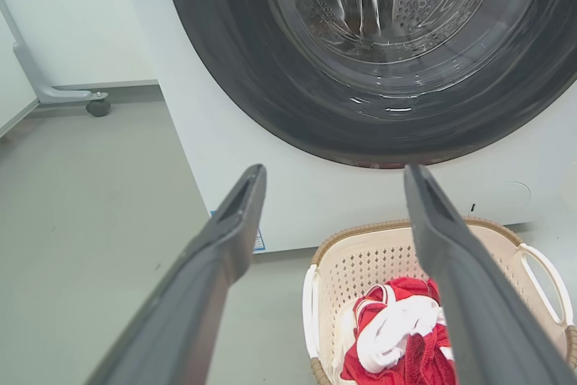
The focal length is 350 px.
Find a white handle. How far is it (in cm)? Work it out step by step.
Position in the image: (308, 299)
Endpoints: (309, 268), (310, 356)
Size in pixels = sqrt((310 - 309)^2 + (356 - 268)^2) = 88 px
Real size ≈ 10.4 cm
Depth = focal length * real size / size in pixels = 350 * 10.4 / 88 = 41.4 cm
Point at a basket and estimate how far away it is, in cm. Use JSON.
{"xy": [365, 256], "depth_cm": 52.8}
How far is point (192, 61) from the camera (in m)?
0.415
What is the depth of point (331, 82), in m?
0.438
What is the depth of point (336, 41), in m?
0.437
